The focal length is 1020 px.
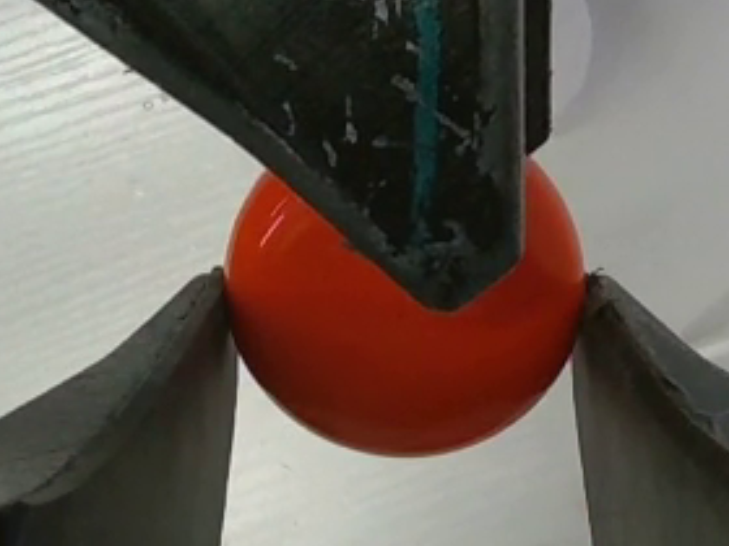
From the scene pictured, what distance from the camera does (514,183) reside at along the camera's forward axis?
0.339 feet

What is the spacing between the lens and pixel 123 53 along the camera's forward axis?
0.323ft

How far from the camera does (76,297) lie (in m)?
0.27

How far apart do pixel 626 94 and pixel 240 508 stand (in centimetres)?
14.5

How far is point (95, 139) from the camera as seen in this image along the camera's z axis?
0.26 meters

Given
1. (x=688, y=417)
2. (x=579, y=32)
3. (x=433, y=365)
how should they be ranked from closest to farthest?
(x=688, y=417), (x=433, y=365), (x=579, y=32)

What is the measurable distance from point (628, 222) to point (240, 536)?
128 mm

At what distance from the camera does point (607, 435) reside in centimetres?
12.4

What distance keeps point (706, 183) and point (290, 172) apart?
0.577 ft

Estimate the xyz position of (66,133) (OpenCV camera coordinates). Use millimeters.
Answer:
(-77, -36, 265)

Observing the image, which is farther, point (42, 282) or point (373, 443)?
point (42, 282)

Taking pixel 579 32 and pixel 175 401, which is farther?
pixel 579 32

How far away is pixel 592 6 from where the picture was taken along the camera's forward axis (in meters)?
0.25

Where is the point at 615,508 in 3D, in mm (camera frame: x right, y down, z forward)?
(30, 28, 122)

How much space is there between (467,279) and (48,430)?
4.4cm

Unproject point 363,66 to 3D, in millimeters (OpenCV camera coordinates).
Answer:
(0, -20, 98)

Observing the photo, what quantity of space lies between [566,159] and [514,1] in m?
0.16

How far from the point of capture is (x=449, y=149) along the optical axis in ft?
0.33

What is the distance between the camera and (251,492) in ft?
0.88

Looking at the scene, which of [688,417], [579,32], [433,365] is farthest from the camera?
[579,32]

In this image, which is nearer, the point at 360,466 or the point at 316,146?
the point at 316,146

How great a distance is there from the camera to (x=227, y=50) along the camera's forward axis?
100 millimetres

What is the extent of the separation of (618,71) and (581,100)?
0.039 feet
